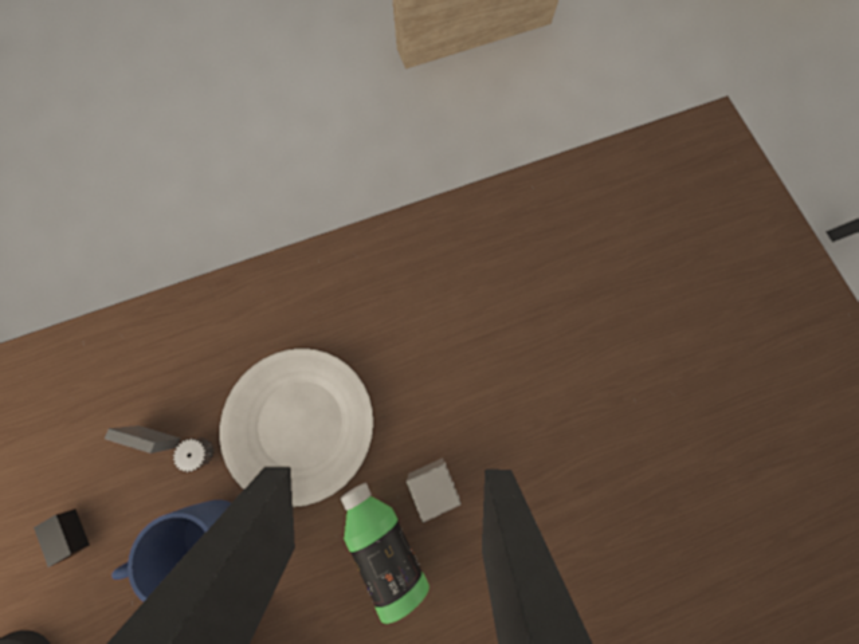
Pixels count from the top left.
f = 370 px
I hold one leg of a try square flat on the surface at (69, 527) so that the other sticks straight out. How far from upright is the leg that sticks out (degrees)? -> 89
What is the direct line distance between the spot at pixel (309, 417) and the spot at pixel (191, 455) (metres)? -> 0.14
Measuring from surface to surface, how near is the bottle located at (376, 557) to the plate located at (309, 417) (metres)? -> 0.01
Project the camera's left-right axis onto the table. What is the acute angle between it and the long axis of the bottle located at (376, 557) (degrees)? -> 62
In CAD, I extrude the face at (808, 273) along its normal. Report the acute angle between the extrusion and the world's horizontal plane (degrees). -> 90
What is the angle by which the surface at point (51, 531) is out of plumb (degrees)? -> 90
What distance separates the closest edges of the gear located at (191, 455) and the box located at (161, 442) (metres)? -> 0.01
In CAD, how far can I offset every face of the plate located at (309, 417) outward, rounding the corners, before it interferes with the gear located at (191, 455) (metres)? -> 0.02
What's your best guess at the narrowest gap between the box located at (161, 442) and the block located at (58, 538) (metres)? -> 0.10
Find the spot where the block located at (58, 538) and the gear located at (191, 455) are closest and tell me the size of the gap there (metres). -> 0.13
